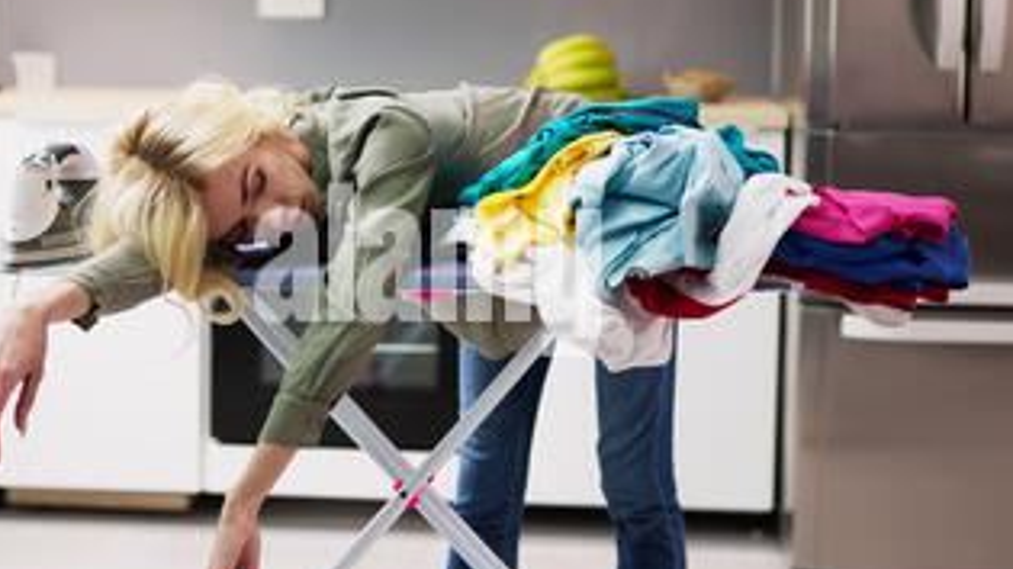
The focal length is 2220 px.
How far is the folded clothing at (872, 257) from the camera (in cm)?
222.9
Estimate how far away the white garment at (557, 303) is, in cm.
228.1
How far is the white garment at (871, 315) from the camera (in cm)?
232.6
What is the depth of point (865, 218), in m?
2.225
